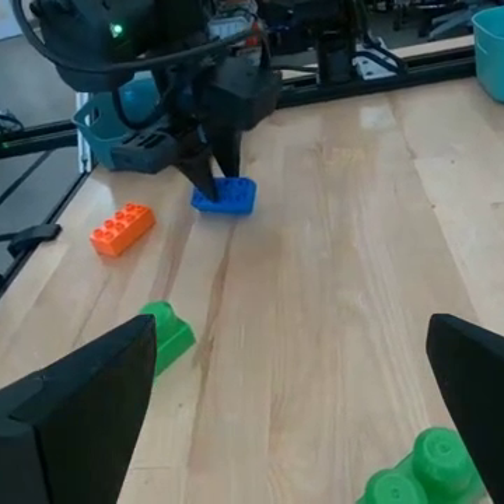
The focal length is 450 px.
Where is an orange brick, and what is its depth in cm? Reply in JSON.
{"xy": [123, 228], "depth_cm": 44.5}
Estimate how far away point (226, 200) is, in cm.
44.9
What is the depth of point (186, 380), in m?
0.31
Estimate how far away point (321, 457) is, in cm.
24.6
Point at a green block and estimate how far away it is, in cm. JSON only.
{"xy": [177, 340], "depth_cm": 31.9}
